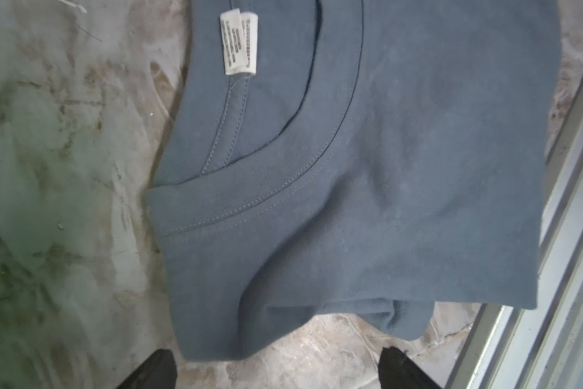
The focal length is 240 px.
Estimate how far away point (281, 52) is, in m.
0.13
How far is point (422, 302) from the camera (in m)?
0.15
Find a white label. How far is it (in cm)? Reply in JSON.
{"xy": [238, 43], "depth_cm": 12.8}
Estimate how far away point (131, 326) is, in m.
0.14
